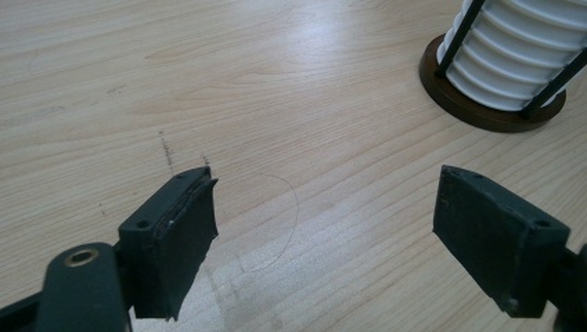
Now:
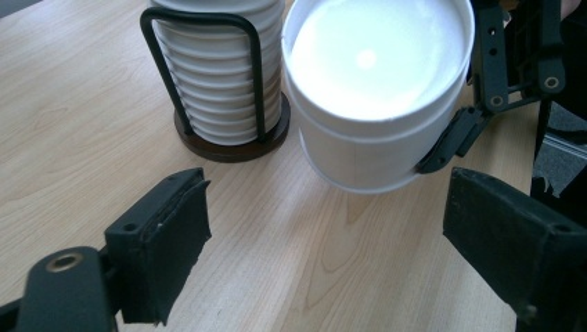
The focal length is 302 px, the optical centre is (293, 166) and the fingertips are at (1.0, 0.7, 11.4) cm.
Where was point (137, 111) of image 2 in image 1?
[380, 39]
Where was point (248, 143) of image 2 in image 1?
[507, 111]
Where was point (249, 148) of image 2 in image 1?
[504, 118]
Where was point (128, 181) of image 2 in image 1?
[359, 99]
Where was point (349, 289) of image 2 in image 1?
out of view
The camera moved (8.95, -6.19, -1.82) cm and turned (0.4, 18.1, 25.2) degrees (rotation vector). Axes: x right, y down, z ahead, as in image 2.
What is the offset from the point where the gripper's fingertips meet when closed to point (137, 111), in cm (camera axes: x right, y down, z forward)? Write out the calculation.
In image 1: (380, 39)
Lens distortion: small
Without the rotation = (380, 39) rotated by (-0.4, -18.1, -25.2) degrees = (225, 39)
Shift in x = 225 - 137 = 88 px
Pixels from centre = 225 - 293 = -68 px
Depth = (focal length × move right - pixels from centre × move ahead) / shift = (302 × 8.95 - (-68) × (-1.82)) / 88 = (2702.9 - 123.76) / 88 = 2579.14 / 88 = 29.3 cm
Right of the camera ≈ -15.3 cm
Down from the camera ≈ -5.4 cm
Offset = (right, down, depth) - fingertips = (-15.3, -5.4, 29.3) - (1.0, 0.7, 11.4) = (-16.3, -6.1, 17.9) cm
Between the fingers? no
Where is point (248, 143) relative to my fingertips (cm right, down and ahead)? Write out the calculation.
In image 1: (507, 111)
Lens distortion: small
Without the rotation = (507, 111) rotated by (-0.4, -18.1, -25.2) degrees = (354, 65)
Shift in x = 354 - 248 = 106 px
Pixels from centre = 354 - 293 = 61 px
Depth = (focal length × move right - pixels from centre × move ahead) / shift = (302 × 8.95 - 61 × (-1.82)) / 106 = (2702.9 - (-111.02)) / 106 = 2813.92 / 106 = 26.5 cm
Right of the camera = (x - centre x) × depth / focal length = (248 - 293) × 26.5 / 302 = -3.9 cm
Down from the camera = (y - centre y) × depth / focal length = (143 - 166) × 26.5 / 302 = -2.0 cm
Offset = (right, down, depth) - fingertips = (-3.9, -2.0, 26.5) - (1.0, 0.7, 11.4) = (-4.9, -2.7, 15.1) cm
Between the fingers? no
